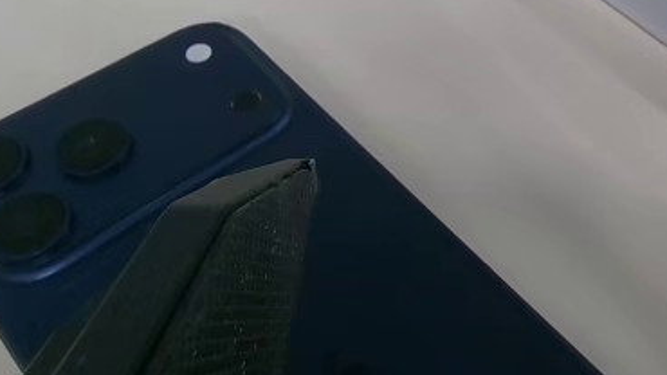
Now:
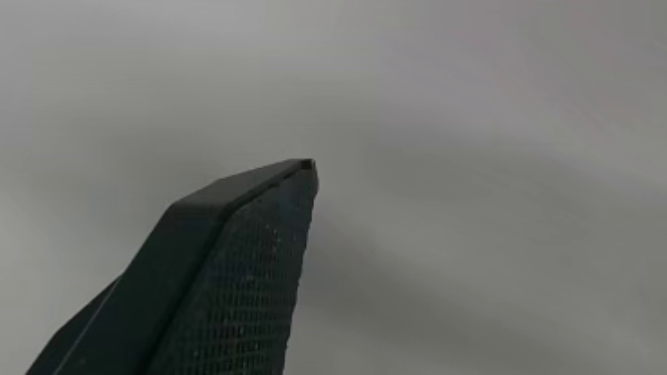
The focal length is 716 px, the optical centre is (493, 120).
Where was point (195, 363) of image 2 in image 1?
on the gripper
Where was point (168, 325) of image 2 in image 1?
on the gripper
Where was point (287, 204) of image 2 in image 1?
on the gripper
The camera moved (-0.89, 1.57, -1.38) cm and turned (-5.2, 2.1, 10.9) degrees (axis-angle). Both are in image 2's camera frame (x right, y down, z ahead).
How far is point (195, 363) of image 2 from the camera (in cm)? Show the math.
Same point in image 1: it moves with the camera, so can't triangulate
Depth by eye ≈ 6.5 cm
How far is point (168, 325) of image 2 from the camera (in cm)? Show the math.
Same point in image 1: it moves with the camera, so can't triangulate
Depth by eye ≈ 6.1 cm
